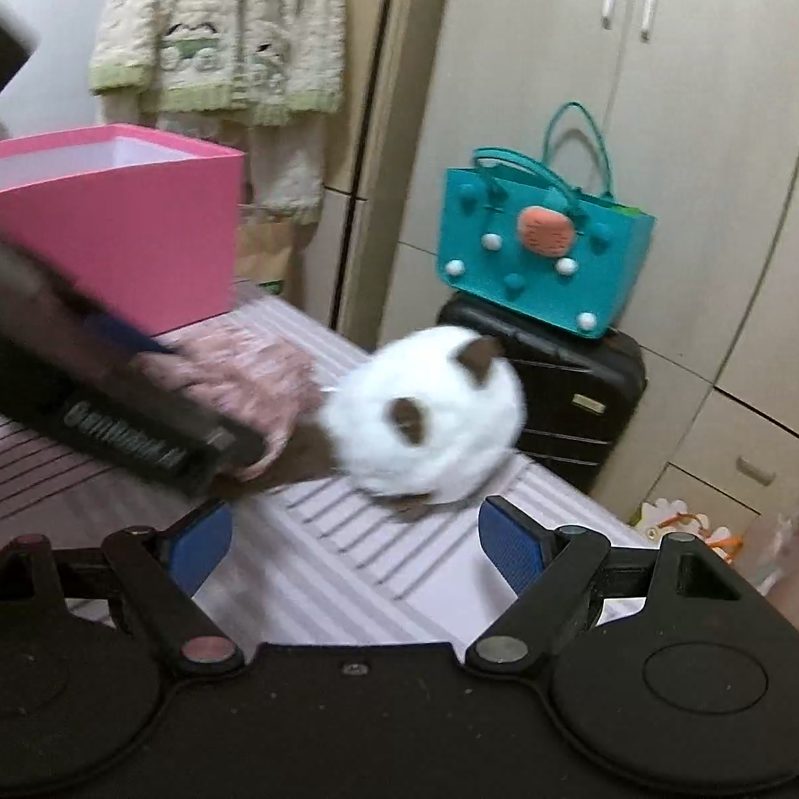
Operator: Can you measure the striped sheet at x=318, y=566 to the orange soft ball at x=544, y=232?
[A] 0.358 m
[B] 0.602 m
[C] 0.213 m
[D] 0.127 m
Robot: B
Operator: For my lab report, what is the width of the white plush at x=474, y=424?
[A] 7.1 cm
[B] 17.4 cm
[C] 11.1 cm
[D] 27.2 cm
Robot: A
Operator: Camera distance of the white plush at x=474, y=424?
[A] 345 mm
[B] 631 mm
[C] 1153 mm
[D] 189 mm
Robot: D
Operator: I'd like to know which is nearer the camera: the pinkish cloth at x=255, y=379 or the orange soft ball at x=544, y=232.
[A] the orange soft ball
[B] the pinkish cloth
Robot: B
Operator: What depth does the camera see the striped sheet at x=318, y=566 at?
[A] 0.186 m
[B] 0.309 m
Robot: A
